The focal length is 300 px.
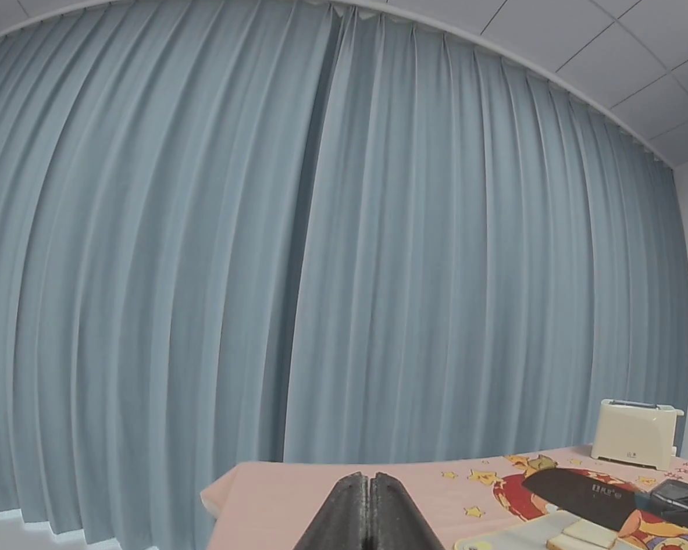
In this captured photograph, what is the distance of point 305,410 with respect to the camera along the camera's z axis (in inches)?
40.73

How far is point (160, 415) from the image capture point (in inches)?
37.61

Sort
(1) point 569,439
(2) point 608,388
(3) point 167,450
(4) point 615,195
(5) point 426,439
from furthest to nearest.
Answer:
(4) point 615,195, (2) point 608,388, (1) point 569,439, (5) point 426,439, (3) point 167,450

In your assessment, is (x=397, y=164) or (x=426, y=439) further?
(x=397, y=164)

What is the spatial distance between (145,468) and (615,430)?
161.6cm

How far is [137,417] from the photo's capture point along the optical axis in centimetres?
96.0

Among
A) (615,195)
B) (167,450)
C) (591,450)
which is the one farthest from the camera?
(615,195)

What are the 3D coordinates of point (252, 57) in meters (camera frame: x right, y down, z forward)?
(-0.444, -1.067, 1.311)

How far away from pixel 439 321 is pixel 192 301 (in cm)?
97.8

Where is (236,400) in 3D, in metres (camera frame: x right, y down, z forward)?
(-0.397, 0.448, 1.011)

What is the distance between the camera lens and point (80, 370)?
0.944m

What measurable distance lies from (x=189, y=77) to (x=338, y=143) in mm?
783

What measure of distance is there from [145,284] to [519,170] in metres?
1.805

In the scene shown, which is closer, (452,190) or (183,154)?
(183,154)

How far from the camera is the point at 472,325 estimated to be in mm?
1230

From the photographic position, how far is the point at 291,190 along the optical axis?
117.8cm

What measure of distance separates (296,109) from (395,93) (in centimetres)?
49.3

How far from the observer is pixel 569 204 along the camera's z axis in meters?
1.458

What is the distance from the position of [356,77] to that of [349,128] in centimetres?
32.1

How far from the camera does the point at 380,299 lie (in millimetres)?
1200

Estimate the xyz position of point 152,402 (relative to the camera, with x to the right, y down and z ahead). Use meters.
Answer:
(-0.737, 0.454, 0.971)

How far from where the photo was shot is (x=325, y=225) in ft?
3.880
